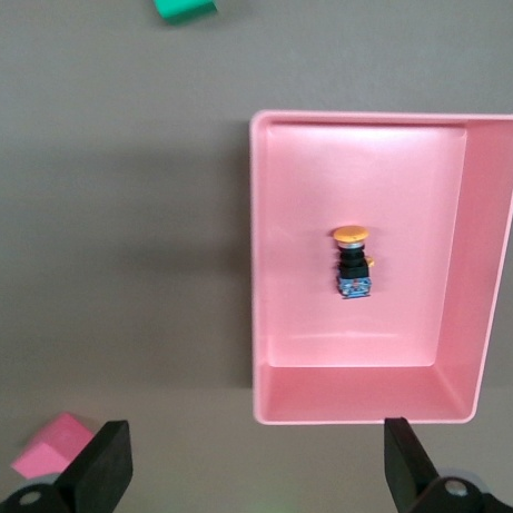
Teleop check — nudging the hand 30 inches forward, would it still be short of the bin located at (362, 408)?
No
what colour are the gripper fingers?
The gripper fingers are black.
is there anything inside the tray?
Yes, there's a small object in it.
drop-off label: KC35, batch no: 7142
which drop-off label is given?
KC35
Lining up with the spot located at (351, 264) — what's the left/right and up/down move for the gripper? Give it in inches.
3.4 right and 1.1 up
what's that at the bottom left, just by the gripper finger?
a pink block
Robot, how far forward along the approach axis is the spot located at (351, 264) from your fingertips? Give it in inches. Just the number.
13.0
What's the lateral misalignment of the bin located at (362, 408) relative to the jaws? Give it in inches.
3.9 right
